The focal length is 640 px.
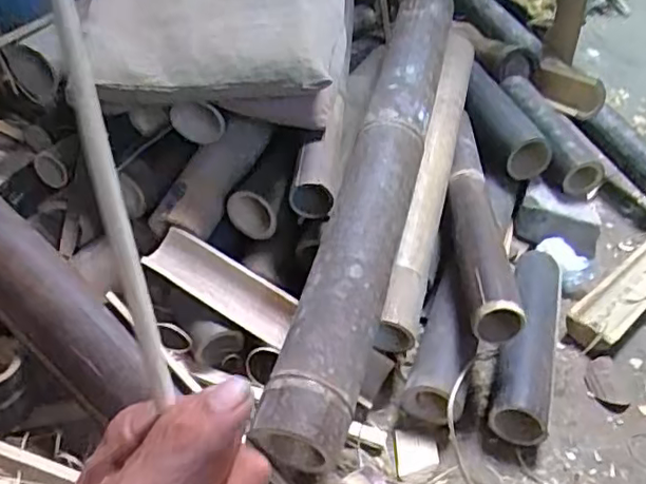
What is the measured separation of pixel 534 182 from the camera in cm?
91.3

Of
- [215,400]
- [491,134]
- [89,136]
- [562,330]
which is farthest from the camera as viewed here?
[491,134]

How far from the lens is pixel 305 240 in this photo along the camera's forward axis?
0.74m

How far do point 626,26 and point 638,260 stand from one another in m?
0.93

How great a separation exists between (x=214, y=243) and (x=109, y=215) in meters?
0.52

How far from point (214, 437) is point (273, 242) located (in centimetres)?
51.6

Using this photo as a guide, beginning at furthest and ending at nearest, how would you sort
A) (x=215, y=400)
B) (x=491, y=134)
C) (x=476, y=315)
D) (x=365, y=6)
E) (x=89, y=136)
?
(x=365, y=6), (x=491, y=134), (x=476, y=315), (x=215, y=400), (x=89, y=136)

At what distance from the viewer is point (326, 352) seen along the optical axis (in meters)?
0.57

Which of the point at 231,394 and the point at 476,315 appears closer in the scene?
the point at 231,394

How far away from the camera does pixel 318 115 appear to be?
0.74m

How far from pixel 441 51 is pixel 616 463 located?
1.890ft

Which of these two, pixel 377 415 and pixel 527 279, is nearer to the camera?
pixel 377 415

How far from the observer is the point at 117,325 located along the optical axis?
2.005 feet

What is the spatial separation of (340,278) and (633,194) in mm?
678

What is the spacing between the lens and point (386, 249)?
0.66 meters

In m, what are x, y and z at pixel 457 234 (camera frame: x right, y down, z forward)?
(0.165, -0.009, 0.771)

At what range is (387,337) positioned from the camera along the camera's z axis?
2.343 ft

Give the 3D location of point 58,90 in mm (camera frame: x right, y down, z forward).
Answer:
(-348, -200, 861)

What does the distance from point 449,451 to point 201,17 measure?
566mm

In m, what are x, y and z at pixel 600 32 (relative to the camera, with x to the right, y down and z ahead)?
(0.670, -0.508, 1.509)

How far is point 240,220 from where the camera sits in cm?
76.8

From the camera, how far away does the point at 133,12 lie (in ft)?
2.58

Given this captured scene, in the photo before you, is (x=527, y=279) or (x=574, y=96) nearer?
(x=527, y=279)
